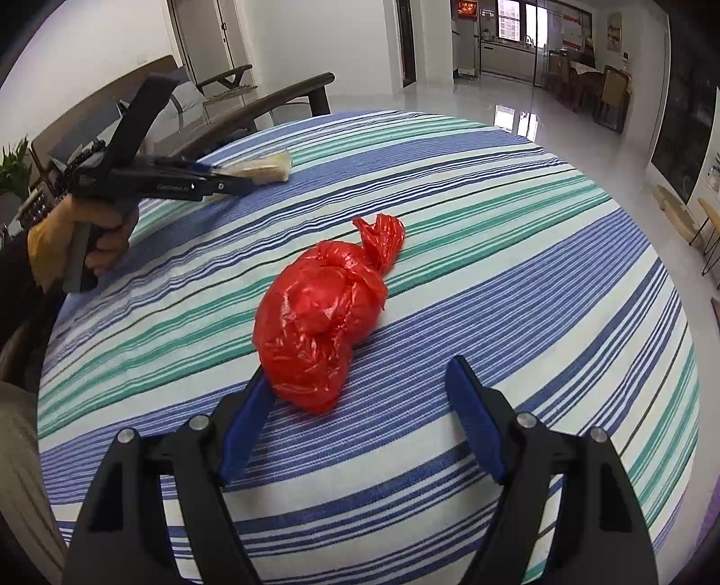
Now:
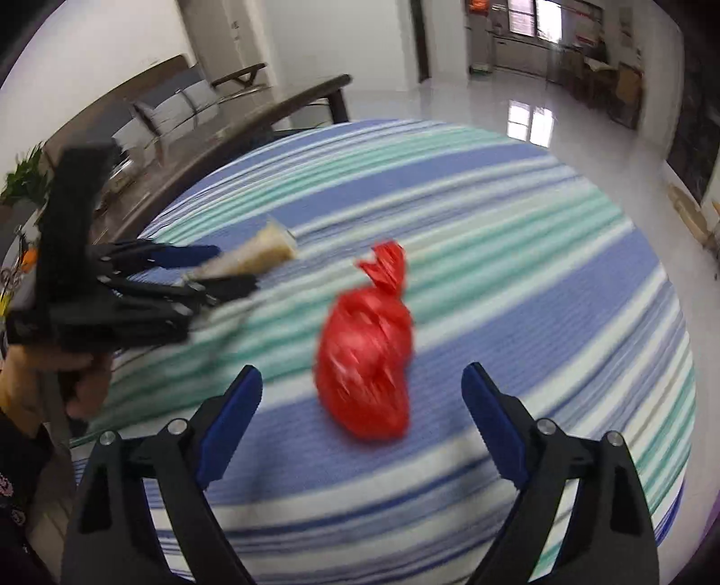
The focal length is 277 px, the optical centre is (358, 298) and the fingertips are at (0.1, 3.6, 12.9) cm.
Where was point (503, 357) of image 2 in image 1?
[484, 336]
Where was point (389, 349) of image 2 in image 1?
[349, 311]
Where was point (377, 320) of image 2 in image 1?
[346, 276]
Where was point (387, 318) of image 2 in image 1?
[357, 279]
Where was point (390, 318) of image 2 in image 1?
[360, 280]
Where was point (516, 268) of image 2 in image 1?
[497, 242]
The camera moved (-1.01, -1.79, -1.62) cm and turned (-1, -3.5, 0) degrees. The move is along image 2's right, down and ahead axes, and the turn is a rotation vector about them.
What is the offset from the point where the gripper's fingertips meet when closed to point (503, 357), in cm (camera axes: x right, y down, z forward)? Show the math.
Match in image 1: (484, 336)
Lens distortion: too large to triangulate
Depth by eye ≈ 13.7 cm
Right of the camera ≈ 8.1 cm
Down from the camera ≈ 3.3 cm
From the fingertips = (right, down, depth) - fingertips = (8.1, 3.3, 13.7) - (0.1, 3.6, 12.9) = (8.0, -0.3, 0.8) cm
Is that point where the fingertips would close? no
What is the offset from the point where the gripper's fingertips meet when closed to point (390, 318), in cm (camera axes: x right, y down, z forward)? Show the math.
Match in image 1: (360, 280)
Lens distortion: small
Corrected for the turn = (360, 280) rotated by (1, 3.5, 0) degrees = (377, 275)
Parallax in y = 275 - 318 = -43 px
Pixels from centre = 275 - 298 = -23 px
Depth = (focal length * move down - pixels from centre * move ahead) / parallax = (277 * (-1.79) - (-23) * (-1.62)) / (-43) = (-495.83 - 37.26) / (-43) = -533.09 / (-43) = 12.4 cm
Right of the camera = (x - centre x) * depth / focal length = (390 - 358) * 12.4 / 277 = 1.4 cm
Down from the camera = (y - centre y) * depth / focal length = (318 - 298) * 12.4 / 277 = 0.9 cm
From the fingertips = (right, down, depth) - fingertips = (1.4, 0.9, 12.4) - (0.1, 3.6, 12.9) = (1.3, -2.7, -0.5) cm
Is that point where the fingertips would close? no
